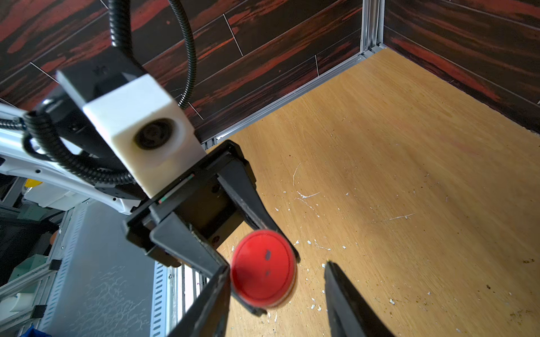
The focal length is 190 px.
(1) Tell me how wide the lid at pixel <263, 268> is. Measure in meters. No need to be exact.
Solution: around 0.03 m
(2) Tell me the distance between the camera and the lid at pixel <263, 268>. Measure in meters. No need to be exact.
Solution: around 0.09 m
